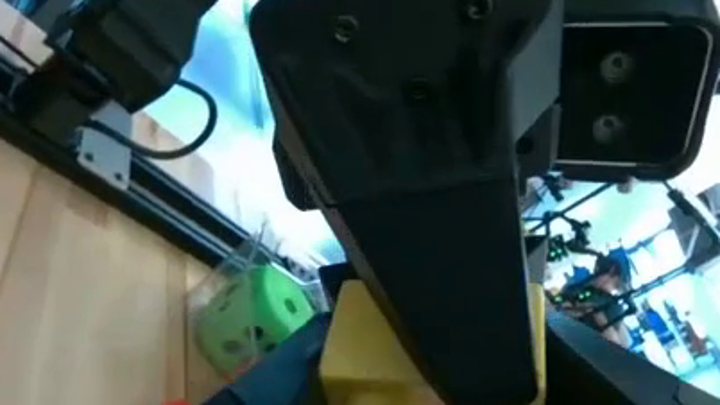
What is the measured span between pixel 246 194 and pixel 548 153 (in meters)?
0.657

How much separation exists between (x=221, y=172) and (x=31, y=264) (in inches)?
13.81

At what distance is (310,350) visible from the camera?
0.284 ft

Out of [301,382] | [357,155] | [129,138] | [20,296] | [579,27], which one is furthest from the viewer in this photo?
[129,138]

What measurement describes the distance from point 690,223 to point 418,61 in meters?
4.137

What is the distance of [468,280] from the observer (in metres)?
0.081

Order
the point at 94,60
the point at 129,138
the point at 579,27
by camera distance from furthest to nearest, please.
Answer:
1. the point at 129,138
2. the point at 94,60
3. the point at 579,27

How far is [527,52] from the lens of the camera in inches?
4.10

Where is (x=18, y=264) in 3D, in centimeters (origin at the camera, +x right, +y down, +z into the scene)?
(-24.6, 4.5, 42.9)

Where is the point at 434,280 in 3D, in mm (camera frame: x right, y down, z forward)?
(11, 11, 82)

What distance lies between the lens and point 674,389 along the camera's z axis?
6.9 centimetres

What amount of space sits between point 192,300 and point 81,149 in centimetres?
16.8

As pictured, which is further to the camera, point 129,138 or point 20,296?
point 129,138

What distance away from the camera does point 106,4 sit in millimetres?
438

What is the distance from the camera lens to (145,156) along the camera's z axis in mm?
584

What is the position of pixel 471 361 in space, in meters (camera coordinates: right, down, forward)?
(0.015, 0.021, 0.076)

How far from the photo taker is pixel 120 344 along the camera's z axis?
462mm

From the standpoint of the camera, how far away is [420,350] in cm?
7.8

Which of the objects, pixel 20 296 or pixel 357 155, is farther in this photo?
pixel 20 296

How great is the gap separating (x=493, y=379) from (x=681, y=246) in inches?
157.05

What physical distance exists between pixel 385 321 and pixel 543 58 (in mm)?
59

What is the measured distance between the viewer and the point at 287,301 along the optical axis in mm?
543

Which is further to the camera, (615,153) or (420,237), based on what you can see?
(615,153)
